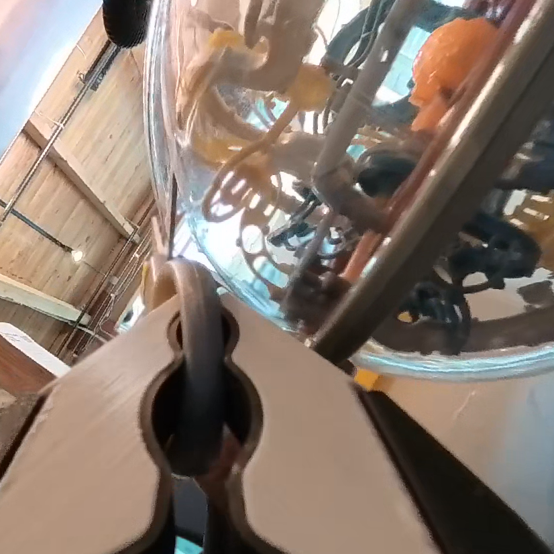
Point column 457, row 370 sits 15 centimetres from the camera.
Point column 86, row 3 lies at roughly 261 centimetres from the camera.
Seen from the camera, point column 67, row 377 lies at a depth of 9 centimetres.
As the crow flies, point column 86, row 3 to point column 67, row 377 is 296 centimetres.
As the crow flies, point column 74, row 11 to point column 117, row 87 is 261 centimetres.
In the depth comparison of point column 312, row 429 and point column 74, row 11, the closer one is point column 312, row 429.
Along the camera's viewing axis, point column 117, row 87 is 511 centimetres out.
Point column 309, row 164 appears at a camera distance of 12 centimetres.
